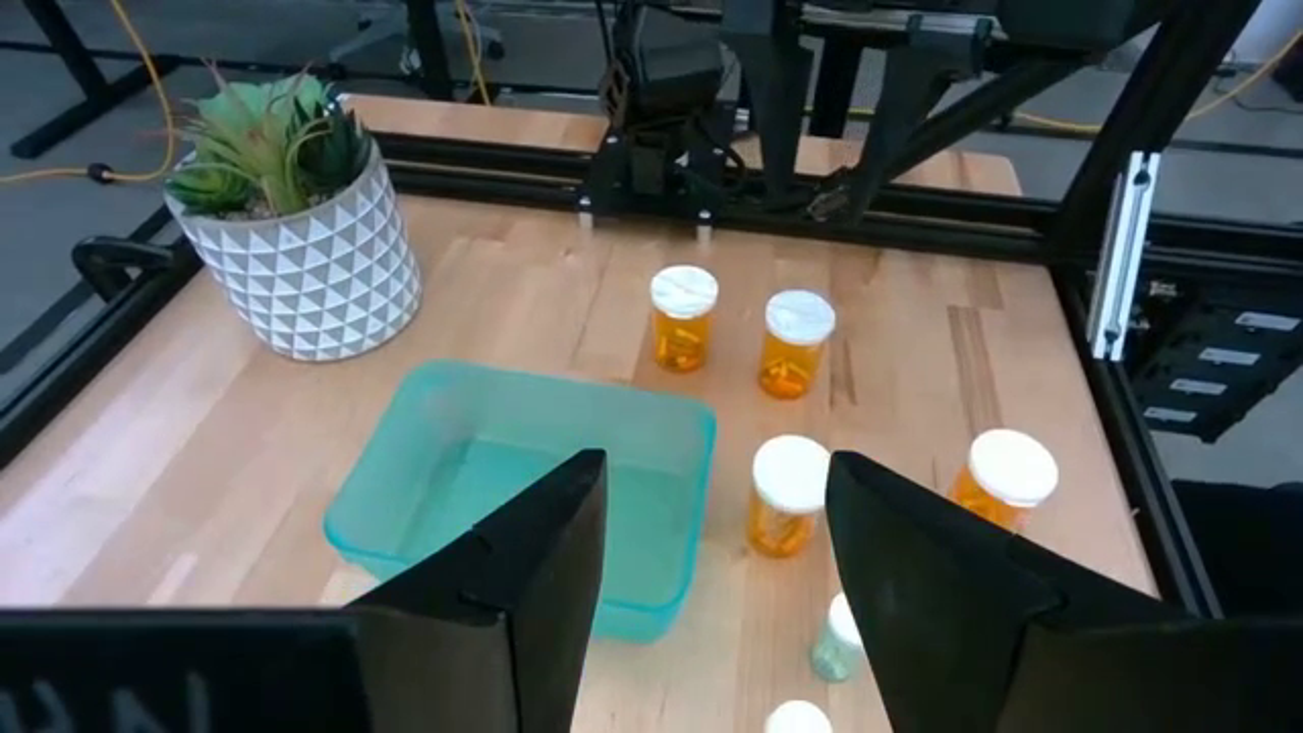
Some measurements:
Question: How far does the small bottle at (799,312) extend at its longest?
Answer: 0.075 m

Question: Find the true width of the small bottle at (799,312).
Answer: 0.038 m

